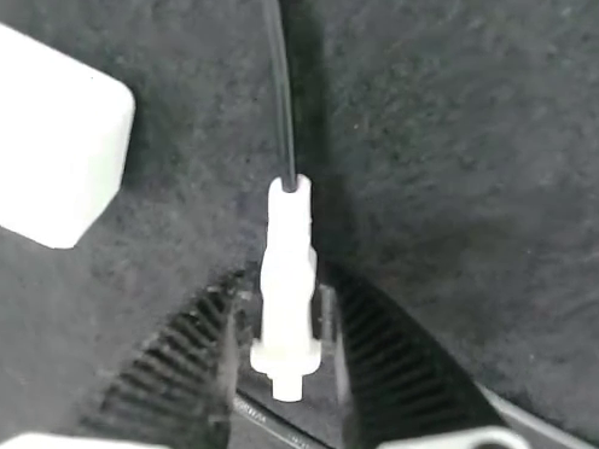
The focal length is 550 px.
Judging from the image, how far is point (123, 349) from the white block located at (23, 128) in mm? Roughly is fine.
Answer: 88 millimetres.
Point (399, 139) or point (123, 349), which one's closer?
Answer: Point (399, 139).
Estimate, in the real 3D scene, the distance from point (211, 16) to the slim white plug located at (286, 225). I need it in mm. Roughly is fine.
Answer: 40 millimetres.
Of the two, the slim white plug located at (286, 225) and point (533, 366), which is closest to the camera?
Answer: The slim white plug located at (286, 225).
Kindly provide the distance between point (598, 35) and point (172, 75). I need it in mm. Roughly is fine.
Answer: 70 millimetres.
distance from camera to the white block located at (23, 128) in mm? Roughly is fine.
Answer: 95 millimetres.
Looking at this photo, what's the depth of point (211, 16) in mm? Roughly is fine.
Answer: 89 millimetres.
